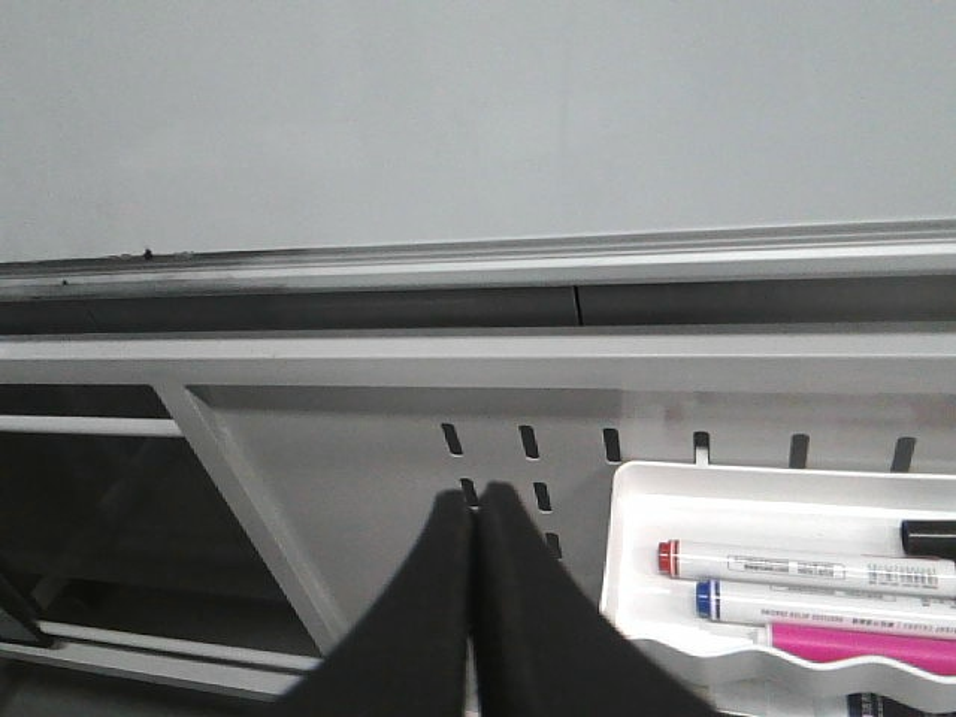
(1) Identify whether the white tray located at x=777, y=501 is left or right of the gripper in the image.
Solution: right
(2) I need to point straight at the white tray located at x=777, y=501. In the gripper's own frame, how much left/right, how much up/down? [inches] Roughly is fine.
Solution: right: 5, down: 4
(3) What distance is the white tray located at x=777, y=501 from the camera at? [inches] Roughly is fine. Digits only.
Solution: 13
